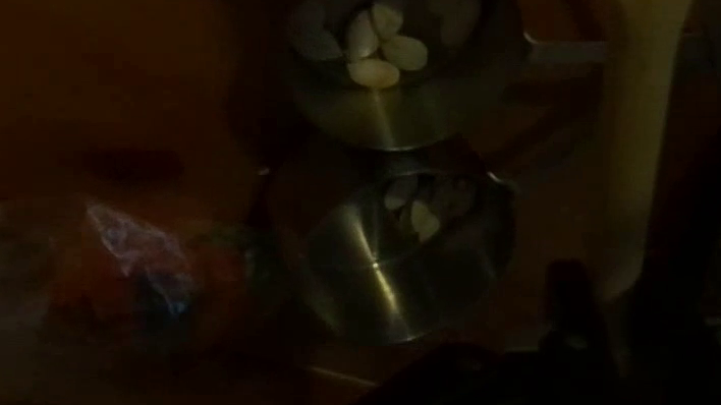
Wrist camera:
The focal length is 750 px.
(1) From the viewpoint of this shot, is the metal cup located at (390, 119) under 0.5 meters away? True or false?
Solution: true
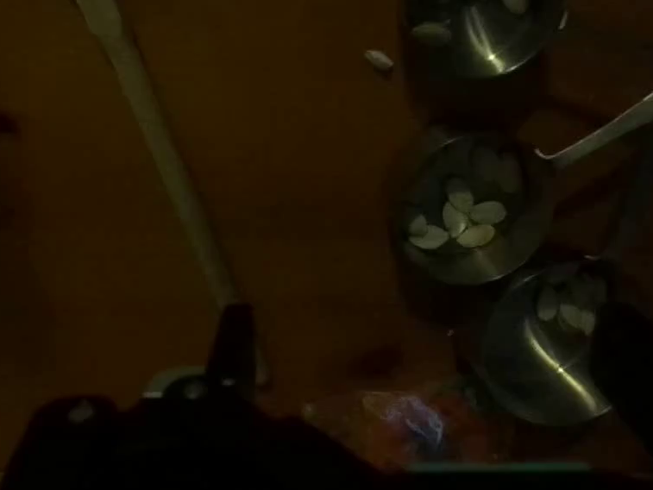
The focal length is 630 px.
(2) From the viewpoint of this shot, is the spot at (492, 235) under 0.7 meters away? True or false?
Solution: true
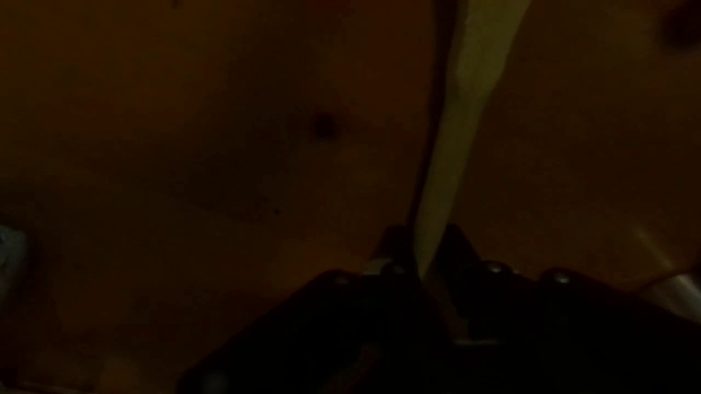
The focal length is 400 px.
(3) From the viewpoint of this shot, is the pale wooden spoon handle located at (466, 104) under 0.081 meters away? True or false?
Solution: false
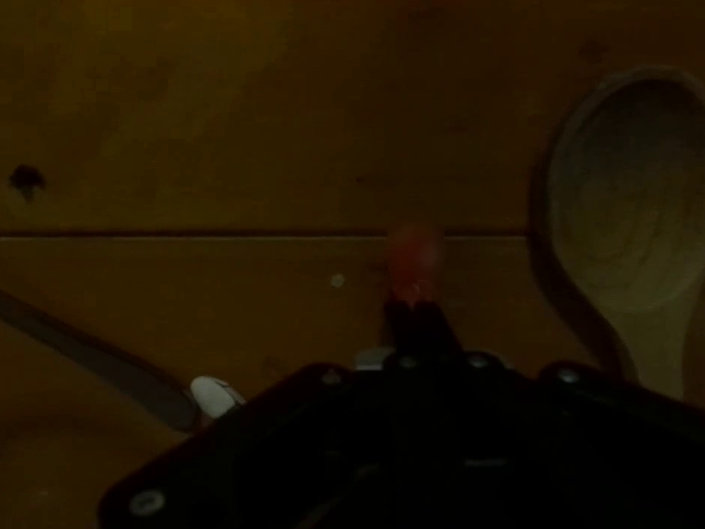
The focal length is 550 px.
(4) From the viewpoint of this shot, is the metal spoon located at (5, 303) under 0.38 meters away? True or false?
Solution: true
